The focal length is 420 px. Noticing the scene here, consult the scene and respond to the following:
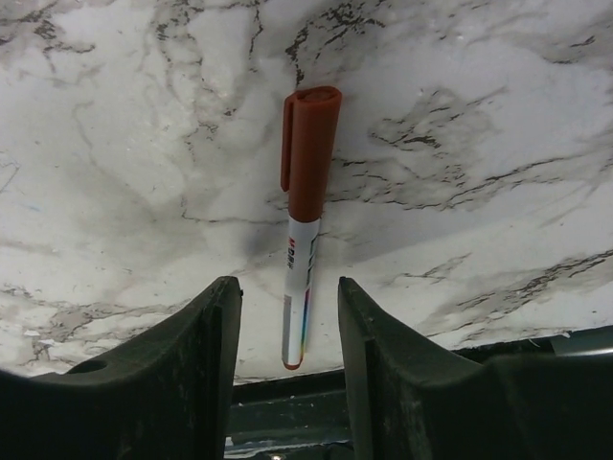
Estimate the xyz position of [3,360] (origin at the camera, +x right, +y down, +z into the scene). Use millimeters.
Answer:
(-176, 76, 237)

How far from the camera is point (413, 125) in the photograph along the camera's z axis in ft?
0.38

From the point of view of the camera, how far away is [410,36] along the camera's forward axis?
0.329ft

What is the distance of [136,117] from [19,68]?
32mm

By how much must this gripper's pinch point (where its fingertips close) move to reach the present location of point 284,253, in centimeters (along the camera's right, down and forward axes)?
(-0.2, -1.1, 0.8)

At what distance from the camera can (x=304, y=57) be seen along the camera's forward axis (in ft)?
0.34

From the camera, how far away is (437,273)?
0.524 ft

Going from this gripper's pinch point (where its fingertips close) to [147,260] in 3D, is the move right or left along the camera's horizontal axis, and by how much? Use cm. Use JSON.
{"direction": "left", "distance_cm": 5.7}

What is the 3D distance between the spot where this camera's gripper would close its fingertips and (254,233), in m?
0.02

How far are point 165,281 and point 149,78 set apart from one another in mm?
90

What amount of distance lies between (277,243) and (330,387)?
0.401 ft

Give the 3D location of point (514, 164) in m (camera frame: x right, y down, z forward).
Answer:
(0.062, -0.019, 0.124)

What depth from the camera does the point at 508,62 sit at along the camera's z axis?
0.10m

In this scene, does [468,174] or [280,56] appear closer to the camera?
[280,56]

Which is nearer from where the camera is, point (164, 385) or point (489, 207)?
point (164, 385)

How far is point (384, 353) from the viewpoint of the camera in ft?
0.26

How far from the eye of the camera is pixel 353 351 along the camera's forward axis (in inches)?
3.93

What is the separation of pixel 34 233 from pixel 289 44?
124mm

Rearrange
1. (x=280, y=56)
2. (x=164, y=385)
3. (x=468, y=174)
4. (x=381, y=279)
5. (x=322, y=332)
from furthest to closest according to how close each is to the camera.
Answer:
(x=322, y=332) > (x=381, y=279) > (x=468, y=174) > (x=280, y=56) > (x=164, y=385)

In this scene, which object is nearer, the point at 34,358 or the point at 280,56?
the point at 280,56

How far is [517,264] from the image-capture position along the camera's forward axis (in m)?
0.15

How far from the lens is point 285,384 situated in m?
0.24

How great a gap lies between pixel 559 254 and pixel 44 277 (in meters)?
0.21

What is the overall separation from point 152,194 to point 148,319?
0.08 meters

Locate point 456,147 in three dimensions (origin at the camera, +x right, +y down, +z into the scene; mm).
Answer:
(43, -24, 121)

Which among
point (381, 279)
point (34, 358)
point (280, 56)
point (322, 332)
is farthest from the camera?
point (34, 358)

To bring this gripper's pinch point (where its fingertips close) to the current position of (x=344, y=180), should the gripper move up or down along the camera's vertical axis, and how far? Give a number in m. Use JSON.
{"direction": "up", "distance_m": 0.036}
